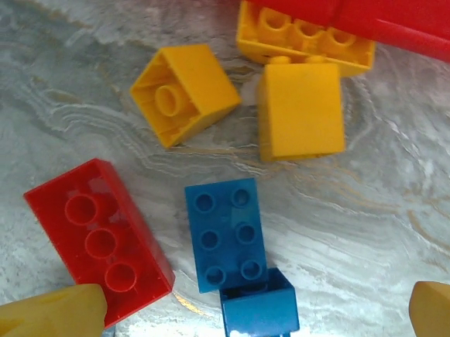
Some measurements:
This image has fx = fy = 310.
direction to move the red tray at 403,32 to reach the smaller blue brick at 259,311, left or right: left
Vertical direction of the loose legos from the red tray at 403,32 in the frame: down
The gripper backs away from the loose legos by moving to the right.
